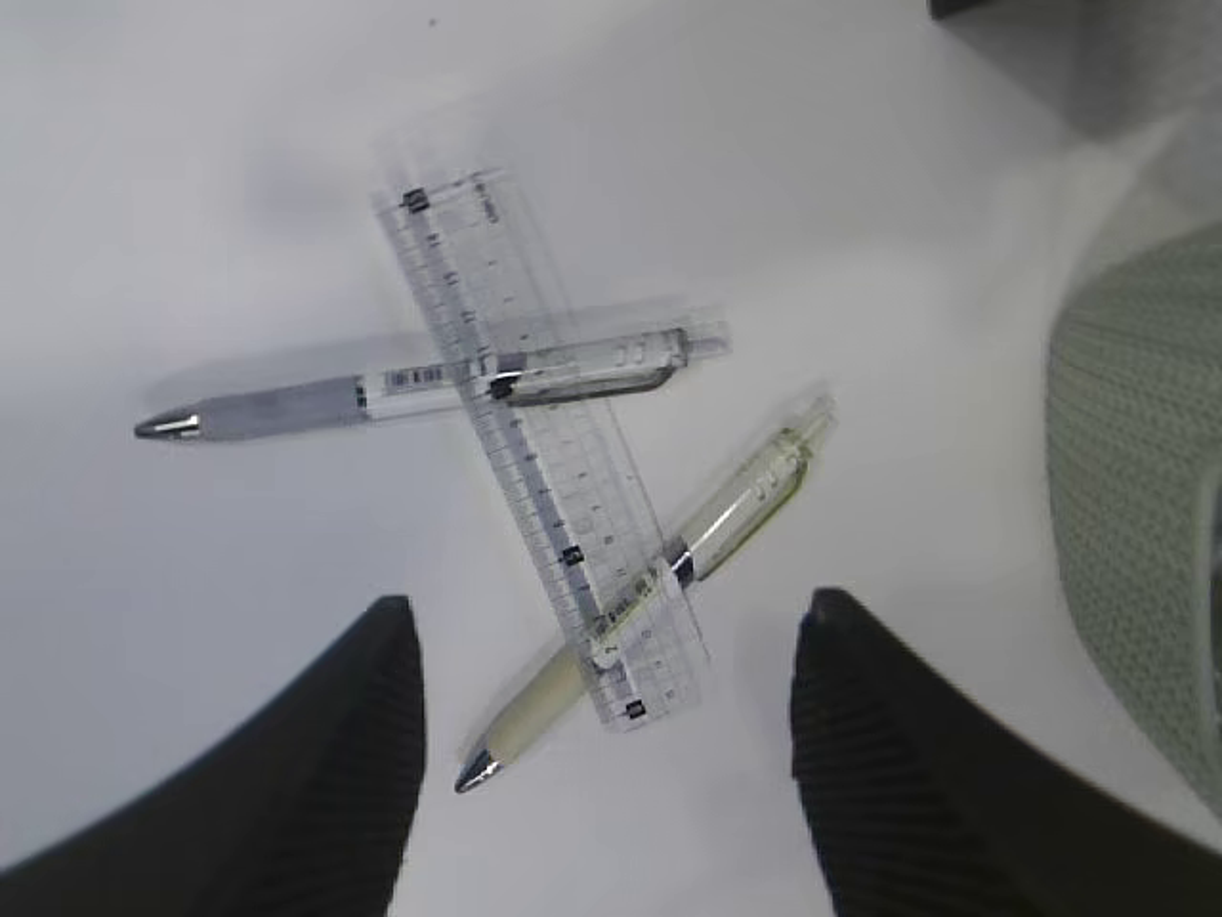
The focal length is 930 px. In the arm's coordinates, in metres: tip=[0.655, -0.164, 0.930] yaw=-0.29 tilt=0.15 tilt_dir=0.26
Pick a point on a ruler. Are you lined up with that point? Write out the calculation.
Ruler: pixel (472, 258)
Spot straight below the gripper: (528, 350)
Offset right in the picture ≈ -0.013 m
Offset up in the picture ≈ 0.022 m
Picture right, in the arm's axes = (cos(yaw), sin(yaw)) = (cos(-0.29), sin(-0.29)) = (0.958, -0.286)
Picture up, in the arm's axes = (-sin(yaw), cos(yaw)) = (0.286, 0.958)
Move = offset right × picture right + offset up × picture up = -0.013 × (0.958, -0.286) + 0.022 × (0.286, 0.958) = (-0.006, 0.025) m
New position = tip + move = (0.655, -0.164) + (-0.006, 0.025) = (0.649, -0.139) m
Distance to move = √((-0.006)² + 0.025²) = 0.026 m
Lined up (within 0.02 m)? 0.026 ≥ 0.02, so no
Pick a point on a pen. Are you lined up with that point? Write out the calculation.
Pen: pixel (770, 476)
Spot straight below the gripper: (528, 350)
Offset right in the picture ≈ 0.065 m
Offset up in the picture ≈ -0.037 m
Picture right, in the arm's axes = (cos(yaw), sin(yaw)) = (cos(-0.29), sin(-0.29)) = (0.958, -0.286)
Picture up, in the arm's axes = (-sin(yaw), cos(yaw)) = (0.286, 0.958)
Move = offset right × picture right + offset up × picture up = 0.065 × (0.958, -0.286) + (-0.037) × (0.286, 0.958) = (0.052, -0.054) m
New position = tip + move = (0.655, -0.164) + (0.052, -0.054) = (0.707, -0.218) m
Distance to move = √(0.052² + (-0.054)²) = 0.075 m
Lined up (within 0.02 m)? 0.075 ≥ 0.02, so no
